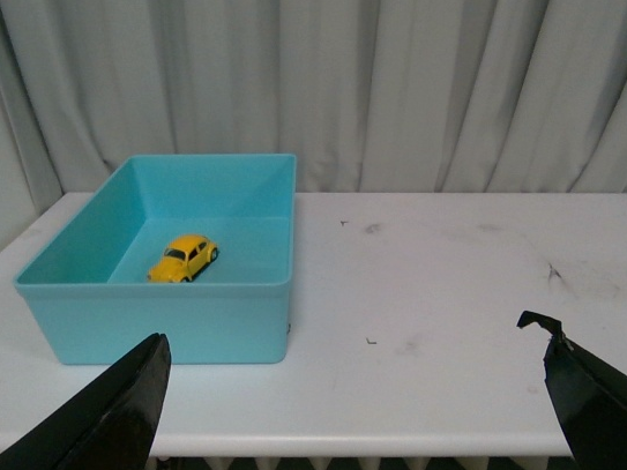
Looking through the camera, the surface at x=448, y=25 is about 604 mm away.
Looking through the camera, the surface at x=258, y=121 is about 670 mm away.
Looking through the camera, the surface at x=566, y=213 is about 742 mm away.
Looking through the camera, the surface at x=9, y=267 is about 583 mm away.
